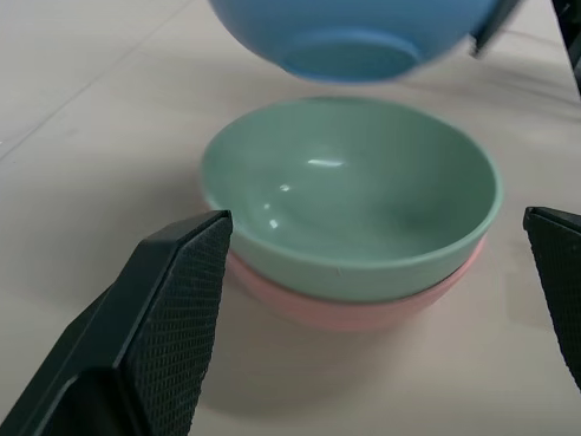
Compared to 10 inches, is the green bowl at (354, 195) wider? Yes or no?
No
From the camera, how far is the green bowl at (354, 195)?
10.6 inches
dist the green bowl at (354, 195) to the pink bowl at (348, 306)?
3.9 inches
